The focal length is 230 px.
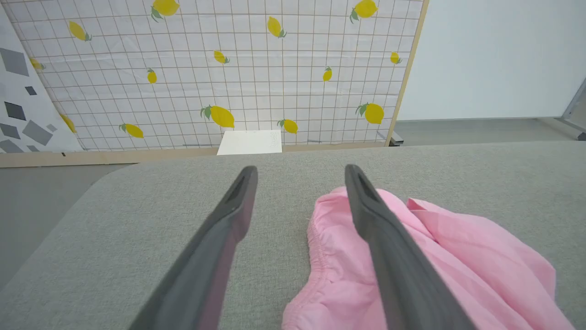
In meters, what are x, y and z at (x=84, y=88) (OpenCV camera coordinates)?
(-0.659, -0.219, 0.702)

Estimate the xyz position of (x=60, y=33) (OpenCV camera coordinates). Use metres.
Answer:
(-0.654, -0.351, 0.607)

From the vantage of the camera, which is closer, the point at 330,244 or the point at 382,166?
the point at 330,244

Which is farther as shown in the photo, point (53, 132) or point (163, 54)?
point (53, 132)

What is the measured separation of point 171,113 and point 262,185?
633mm

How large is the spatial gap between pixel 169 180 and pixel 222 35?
51.0 centimetres

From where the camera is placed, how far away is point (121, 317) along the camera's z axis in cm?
18.0

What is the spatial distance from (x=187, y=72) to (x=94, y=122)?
1.296 feet

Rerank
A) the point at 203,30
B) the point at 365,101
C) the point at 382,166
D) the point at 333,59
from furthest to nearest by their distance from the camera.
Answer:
the point at 365,101
the point at 333,59
the point at 203,30
the point at 382,166

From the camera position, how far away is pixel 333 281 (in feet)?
0.613

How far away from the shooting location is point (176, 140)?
33.11 inches

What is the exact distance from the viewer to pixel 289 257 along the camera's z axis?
0.218 metres

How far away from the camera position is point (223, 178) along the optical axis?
1.046ft

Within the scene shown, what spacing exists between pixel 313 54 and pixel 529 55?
3.230 ft

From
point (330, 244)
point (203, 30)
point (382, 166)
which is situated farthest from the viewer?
point (203, 30)

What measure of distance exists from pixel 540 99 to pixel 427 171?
1284mm

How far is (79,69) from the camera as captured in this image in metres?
0.670

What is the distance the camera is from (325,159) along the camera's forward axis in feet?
1.162

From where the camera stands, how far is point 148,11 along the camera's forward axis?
0.602m

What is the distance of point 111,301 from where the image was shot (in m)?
0.190

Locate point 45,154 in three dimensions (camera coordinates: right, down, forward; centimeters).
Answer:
(-93.8, -0.9, 82.5)

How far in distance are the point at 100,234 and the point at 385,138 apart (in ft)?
2.922

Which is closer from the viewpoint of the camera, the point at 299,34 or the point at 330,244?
the point at 330,244
